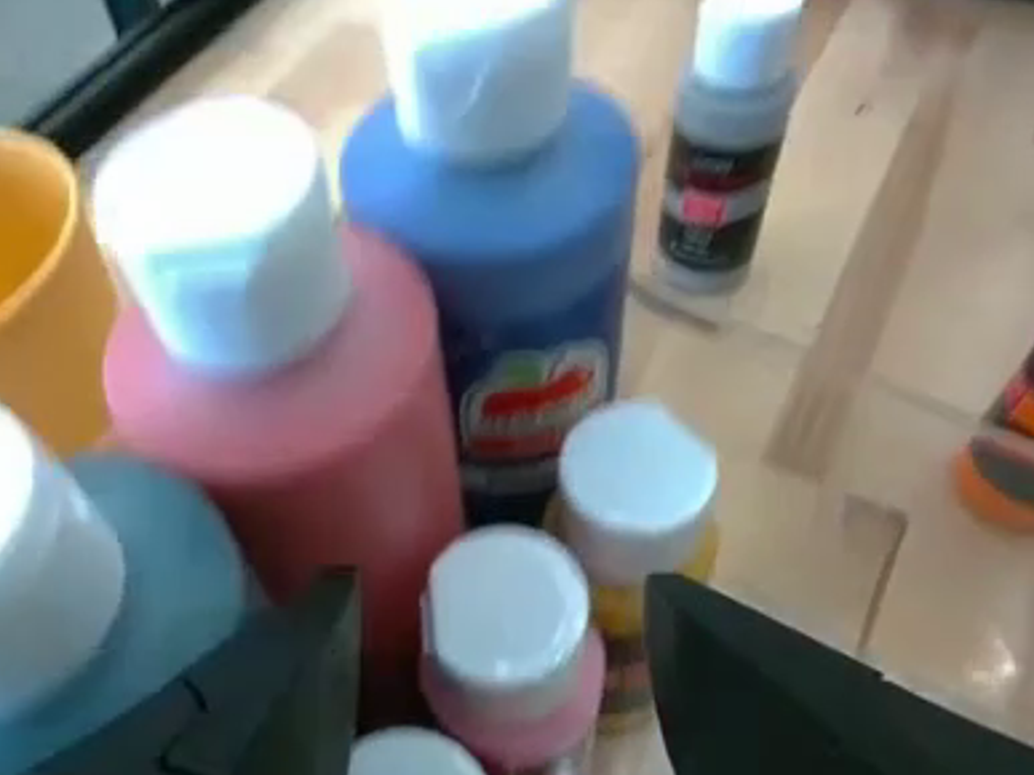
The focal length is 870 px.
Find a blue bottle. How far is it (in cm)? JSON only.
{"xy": [9, 583], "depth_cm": 7.6}
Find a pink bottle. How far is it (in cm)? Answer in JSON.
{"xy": [271, 370], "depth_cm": 11.1}
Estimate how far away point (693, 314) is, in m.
0.298
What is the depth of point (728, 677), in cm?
8.2
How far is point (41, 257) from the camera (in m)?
0.235
